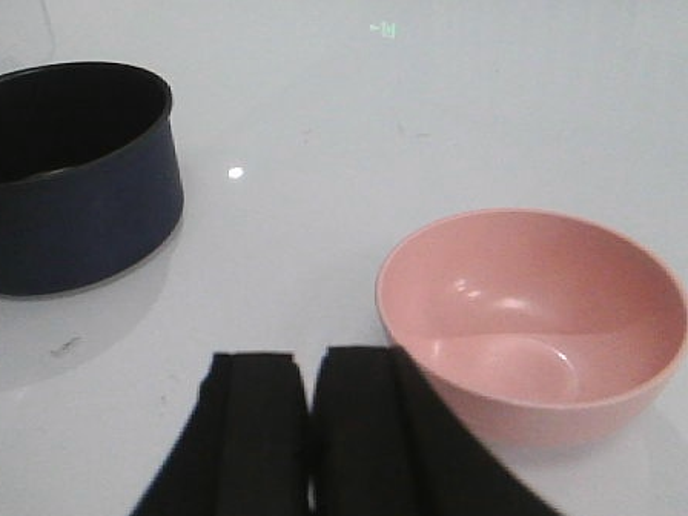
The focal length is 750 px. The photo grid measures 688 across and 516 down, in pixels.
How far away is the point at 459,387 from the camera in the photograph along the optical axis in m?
0.30

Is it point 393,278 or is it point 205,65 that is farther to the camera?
point 205,65

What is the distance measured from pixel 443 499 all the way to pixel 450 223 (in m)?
0.32

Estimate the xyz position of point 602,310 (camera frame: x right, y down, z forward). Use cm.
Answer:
(12.5, 2.5, 38.2)

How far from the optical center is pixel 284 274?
0.46 meters

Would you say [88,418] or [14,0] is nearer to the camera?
[88,418]

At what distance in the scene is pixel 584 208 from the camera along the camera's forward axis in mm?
513

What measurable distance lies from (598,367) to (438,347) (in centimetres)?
7.4

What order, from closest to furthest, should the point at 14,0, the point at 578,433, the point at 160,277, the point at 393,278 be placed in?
the point at 578,433, the point at 393,278, the point at 160,277, the point at 14,0

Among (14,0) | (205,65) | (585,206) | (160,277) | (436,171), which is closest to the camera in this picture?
(160,277)

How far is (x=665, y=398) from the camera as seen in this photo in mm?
377

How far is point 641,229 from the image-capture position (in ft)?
1.61

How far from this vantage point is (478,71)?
0.70 metres

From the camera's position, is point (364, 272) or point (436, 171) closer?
point (364, 272)

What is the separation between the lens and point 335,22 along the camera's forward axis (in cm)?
82.6

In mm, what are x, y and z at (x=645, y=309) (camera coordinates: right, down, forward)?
(136, 23, 358)

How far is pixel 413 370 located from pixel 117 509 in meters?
0.27

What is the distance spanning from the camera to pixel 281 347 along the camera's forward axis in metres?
0.41

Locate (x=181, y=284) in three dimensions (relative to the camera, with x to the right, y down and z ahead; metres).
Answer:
(-0.098, 0.016, 0.455)

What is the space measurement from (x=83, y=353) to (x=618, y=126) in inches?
17.08

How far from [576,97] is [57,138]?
0.42m

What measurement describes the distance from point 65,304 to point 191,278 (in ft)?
0.25

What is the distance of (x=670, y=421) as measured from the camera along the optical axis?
366 millimetres
